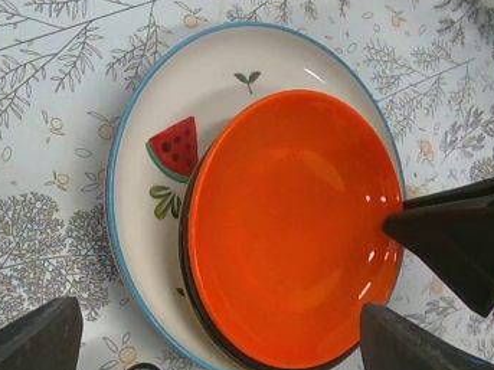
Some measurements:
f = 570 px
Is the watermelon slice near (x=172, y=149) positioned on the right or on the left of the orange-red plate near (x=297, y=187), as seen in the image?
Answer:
Left.
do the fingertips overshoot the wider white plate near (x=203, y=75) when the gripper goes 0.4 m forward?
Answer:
Yes.
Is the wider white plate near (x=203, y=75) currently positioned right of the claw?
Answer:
No.
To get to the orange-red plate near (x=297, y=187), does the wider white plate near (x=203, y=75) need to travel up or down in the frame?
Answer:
Down.
